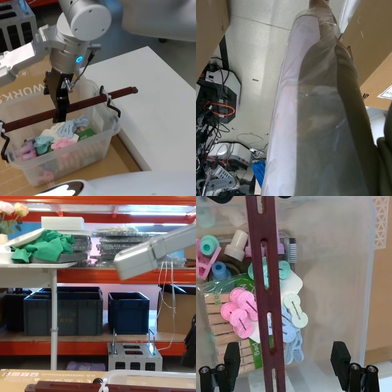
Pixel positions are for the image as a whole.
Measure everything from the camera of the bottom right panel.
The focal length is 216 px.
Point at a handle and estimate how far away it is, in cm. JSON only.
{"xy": [269, 304], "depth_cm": 15.7}
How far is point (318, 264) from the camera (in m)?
0.328
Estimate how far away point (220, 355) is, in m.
0.305
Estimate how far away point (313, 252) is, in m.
0.321
